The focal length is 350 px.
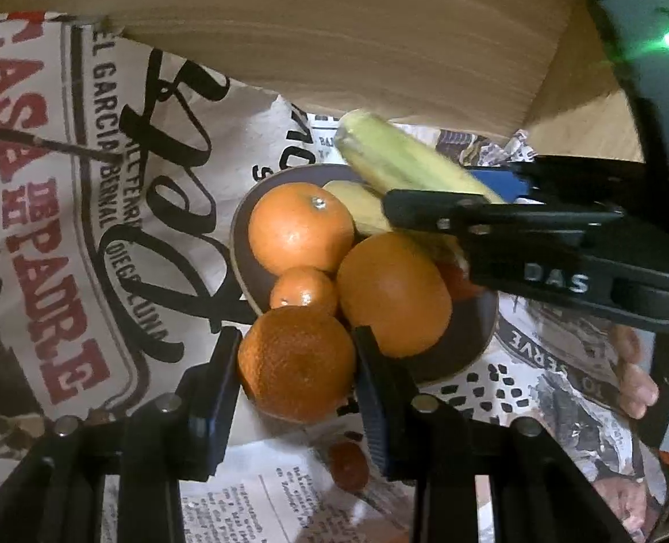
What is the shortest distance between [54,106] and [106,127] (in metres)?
0.033

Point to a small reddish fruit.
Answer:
(348,462)

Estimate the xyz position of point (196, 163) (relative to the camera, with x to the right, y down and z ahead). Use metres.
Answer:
(-0.098, -0.077, 0.230)

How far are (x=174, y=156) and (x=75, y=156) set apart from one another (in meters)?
0.073

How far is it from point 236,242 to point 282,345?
0.401 ft

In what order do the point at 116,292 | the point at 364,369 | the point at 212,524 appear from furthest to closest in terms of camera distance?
the point at 116,292
the point at 212,524
the point at 364,369

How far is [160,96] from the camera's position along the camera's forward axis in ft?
0.550

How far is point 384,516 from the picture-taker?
14.5cm

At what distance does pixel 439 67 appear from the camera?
32.5 cm

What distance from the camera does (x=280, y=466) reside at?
0.498 ft

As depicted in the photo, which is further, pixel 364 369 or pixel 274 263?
pixel 274 263

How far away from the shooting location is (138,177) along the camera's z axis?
18.7cm

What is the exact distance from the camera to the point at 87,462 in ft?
0.191

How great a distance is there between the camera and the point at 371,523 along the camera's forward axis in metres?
0.141

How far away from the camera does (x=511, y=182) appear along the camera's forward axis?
0.162 meters

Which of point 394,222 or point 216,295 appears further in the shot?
point 216,295

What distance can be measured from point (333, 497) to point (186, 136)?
0.760 ft

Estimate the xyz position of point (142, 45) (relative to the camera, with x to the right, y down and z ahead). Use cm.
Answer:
(-10.1, -12.1, 14.0)
